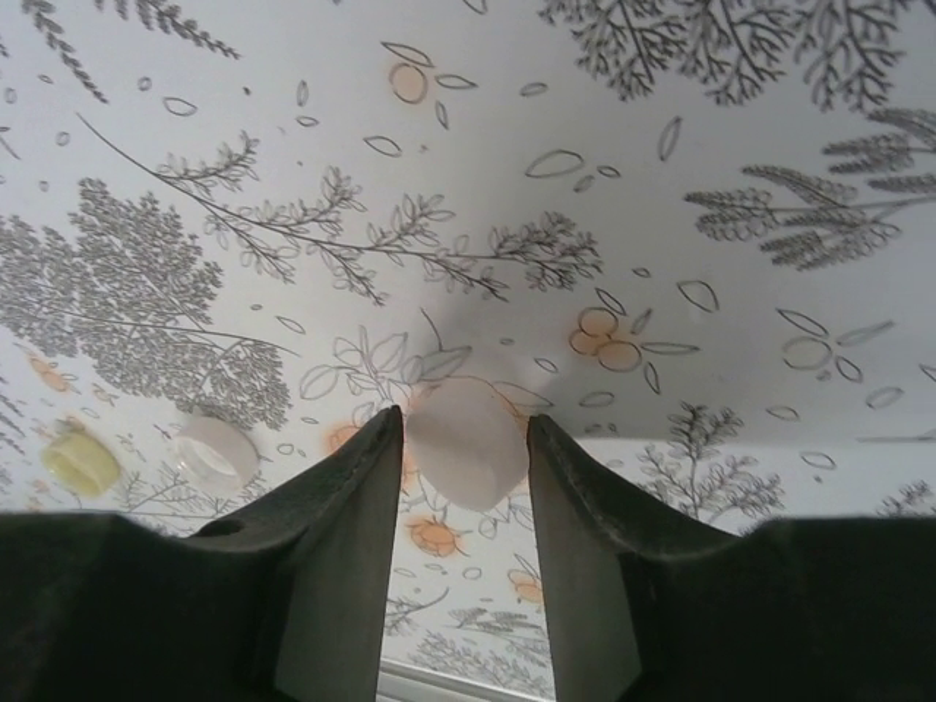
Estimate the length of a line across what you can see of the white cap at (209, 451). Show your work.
Actual size ≈ 3.0 cm
Opposite edges: (185, 426), (243, 485)
Size in the image = √((243 - 185)² + (485 - 426)²) = 83 px
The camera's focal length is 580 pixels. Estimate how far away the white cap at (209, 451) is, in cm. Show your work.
Distance from the camera = focal length · actual size / size in the image = 580 · 3.0 / 83 = 21.0 cm
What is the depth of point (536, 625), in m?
0.209
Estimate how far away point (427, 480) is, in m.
0.169
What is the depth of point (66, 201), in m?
0.163
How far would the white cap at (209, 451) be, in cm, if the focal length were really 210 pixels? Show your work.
Distance from the camera = focal length · actual size / size in the image = 210 · 3.0 / 83 = 7.6 cm
